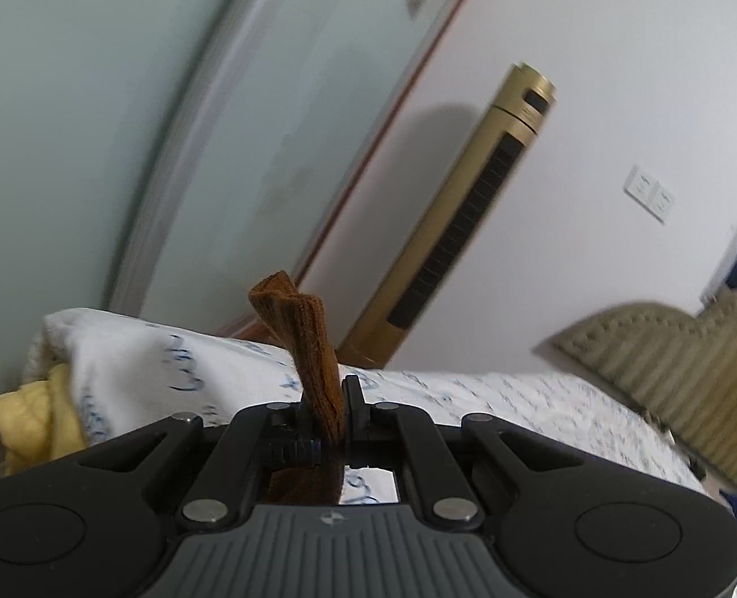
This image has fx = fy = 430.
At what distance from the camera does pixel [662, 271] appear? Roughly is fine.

Pixel [662, 271] sits about 1063 mm away.

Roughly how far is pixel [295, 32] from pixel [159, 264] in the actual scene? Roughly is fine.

roughly 350 mm

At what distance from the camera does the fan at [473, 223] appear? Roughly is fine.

Close to 929 mm.

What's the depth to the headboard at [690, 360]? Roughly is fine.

It's 1052 mm away.

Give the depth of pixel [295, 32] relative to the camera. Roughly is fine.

453 mm.

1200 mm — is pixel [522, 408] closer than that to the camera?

yes

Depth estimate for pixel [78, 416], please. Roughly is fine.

Around 161 mm.

